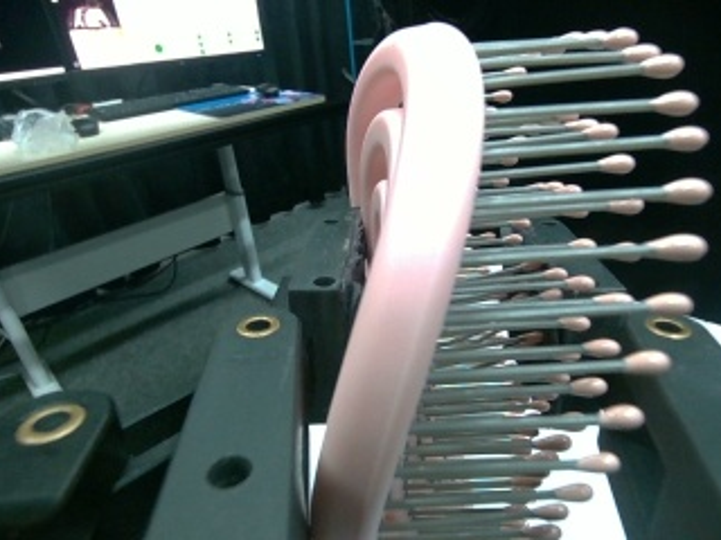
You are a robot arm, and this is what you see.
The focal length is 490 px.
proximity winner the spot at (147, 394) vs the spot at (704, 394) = The spot at (704, 394)
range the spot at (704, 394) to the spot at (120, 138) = 1.23 meters
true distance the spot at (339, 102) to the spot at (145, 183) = 0.97 meters
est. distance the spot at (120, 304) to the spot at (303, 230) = 0.87 meters
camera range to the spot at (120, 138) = 1.11 meters
